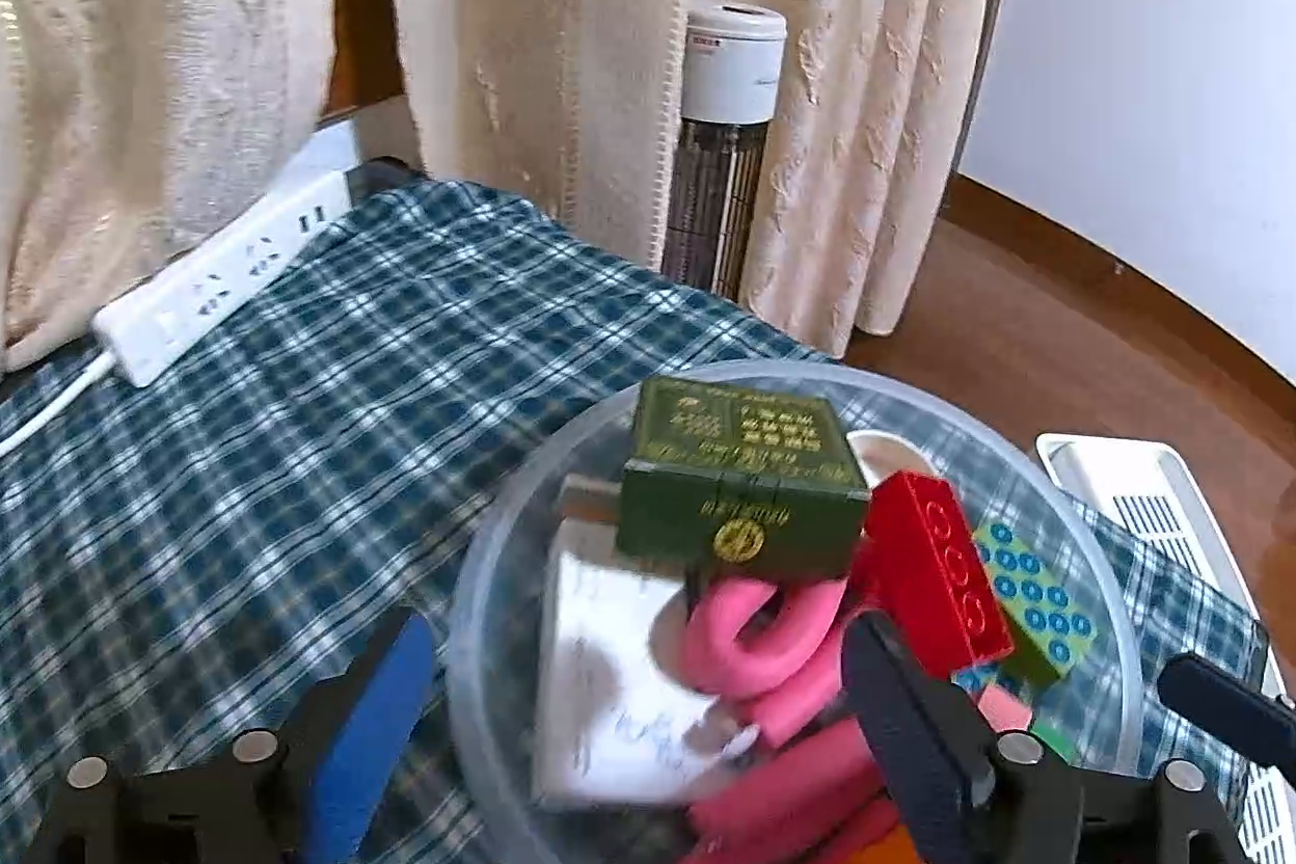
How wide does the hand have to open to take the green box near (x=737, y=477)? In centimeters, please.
6.3 cm
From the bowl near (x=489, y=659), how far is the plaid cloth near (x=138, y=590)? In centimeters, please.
16.4 cm
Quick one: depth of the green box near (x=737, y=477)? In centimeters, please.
15.9 cm
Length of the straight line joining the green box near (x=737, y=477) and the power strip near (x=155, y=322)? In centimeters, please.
31.2 cm
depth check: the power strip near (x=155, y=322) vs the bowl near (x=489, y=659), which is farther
the power strip
